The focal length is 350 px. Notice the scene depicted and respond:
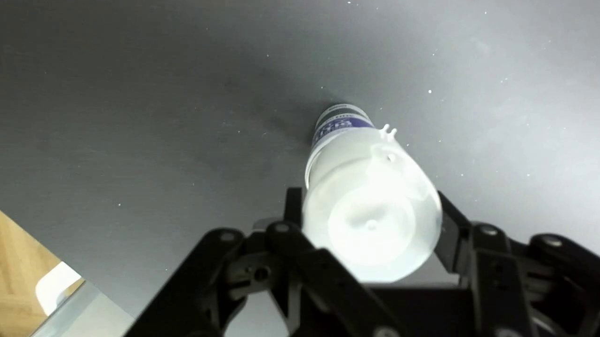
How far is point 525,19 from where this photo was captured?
0.333m

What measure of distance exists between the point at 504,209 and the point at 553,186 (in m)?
0.055

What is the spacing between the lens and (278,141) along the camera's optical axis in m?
0.392

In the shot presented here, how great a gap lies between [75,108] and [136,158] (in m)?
0.086

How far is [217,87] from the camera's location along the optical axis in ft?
1.244

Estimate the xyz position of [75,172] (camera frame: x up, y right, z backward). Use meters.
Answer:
(-0.005, -0.276, -0.427)

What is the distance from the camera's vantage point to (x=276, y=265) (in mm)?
116

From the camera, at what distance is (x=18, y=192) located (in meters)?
0.443

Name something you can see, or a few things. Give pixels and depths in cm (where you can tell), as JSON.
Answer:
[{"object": "can", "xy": [340, 125]}, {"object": "table", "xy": [140, 140], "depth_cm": 40.6}, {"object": "lid", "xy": [371, 244], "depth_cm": 14.6}]

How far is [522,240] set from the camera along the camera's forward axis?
1.323ft

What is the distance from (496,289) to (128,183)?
42.7 centimetres

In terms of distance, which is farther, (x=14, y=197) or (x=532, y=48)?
(x=14, y=197)

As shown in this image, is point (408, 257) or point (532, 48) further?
point (532, 48)

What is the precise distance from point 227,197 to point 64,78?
225 millimetres

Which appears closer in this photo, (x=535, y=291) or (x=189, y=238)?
(x=535, y=291)

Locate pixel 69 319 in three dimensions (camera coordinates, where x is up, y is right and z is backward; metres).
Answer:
(-0.252, -0.384, -0.577)

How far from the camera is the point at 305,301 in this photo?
0.101m

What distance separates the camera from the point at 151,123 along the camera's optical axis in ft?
1.306
